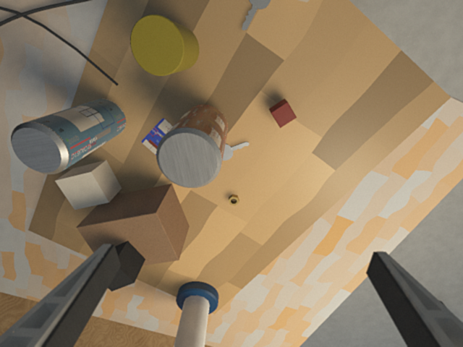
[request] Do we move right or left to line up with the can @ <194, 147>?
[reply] left
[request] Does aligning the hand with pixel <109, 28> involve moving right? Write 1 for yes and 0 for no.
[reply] 0
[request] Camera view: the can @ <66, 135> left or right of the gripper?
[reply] left
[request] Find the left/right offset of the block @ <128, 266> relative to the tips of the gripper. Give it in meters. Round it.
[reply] left 0.15 meters
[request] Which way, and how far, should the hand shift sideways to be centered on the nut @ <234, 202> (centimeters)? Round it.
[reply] left 1 centimeter
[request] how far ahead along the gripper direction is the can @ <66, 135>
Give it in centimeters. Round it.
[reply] around 14 centimeters
